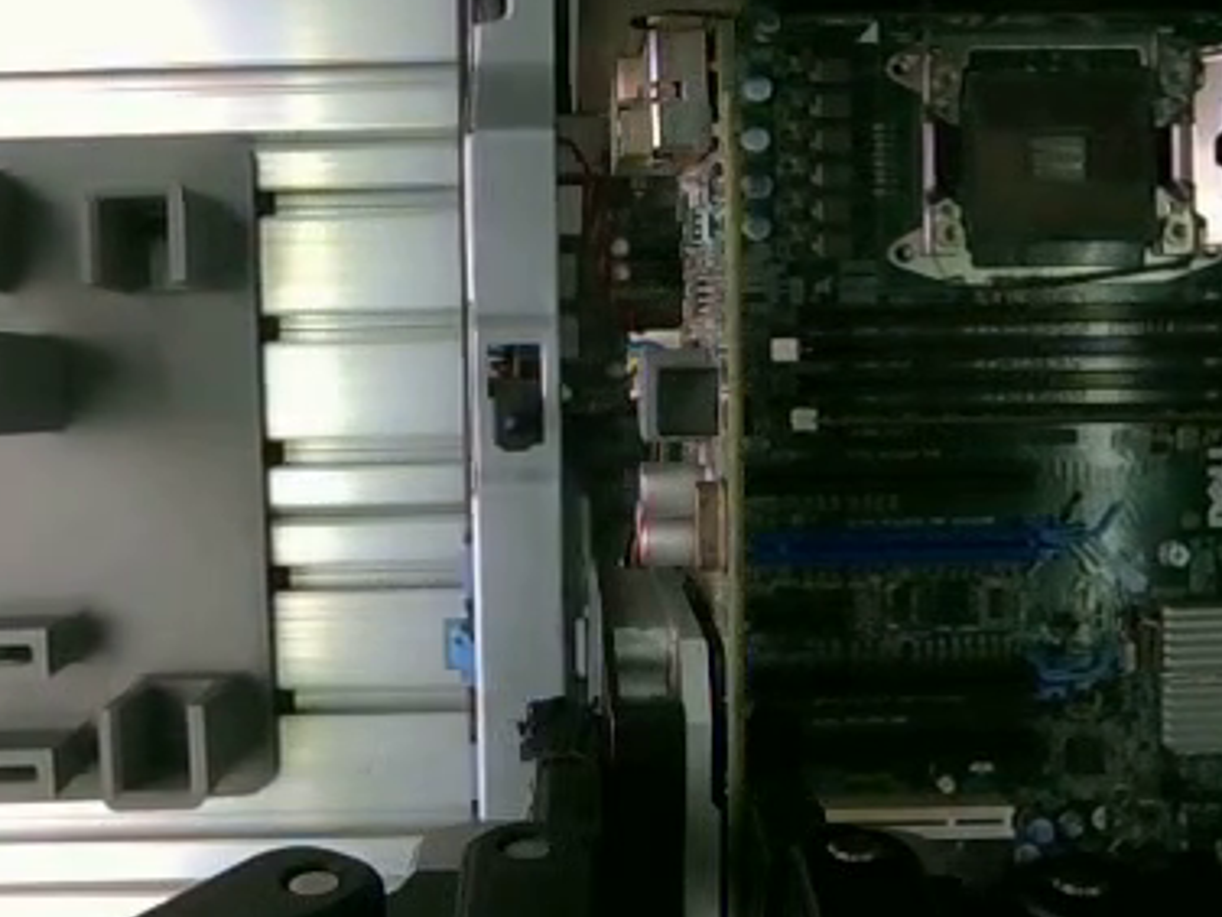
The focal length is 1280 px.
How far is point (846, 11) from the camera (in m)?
0.385
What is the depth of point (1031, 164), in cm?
38.4
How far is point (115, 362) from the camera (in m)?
0.402
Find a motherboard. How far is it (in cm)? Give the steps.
Pixel: (1122, 333)
Endpoints: (1098, 2), (1148, 850)
Apparent size = √((1148 − 1098)² + (850 − 2)²) = 849 px
True size ≈ 25.8 cm
Distance from the camera = focal length × true size / apparent size = 1280 × 25.8 / 849 = 38.9 cm
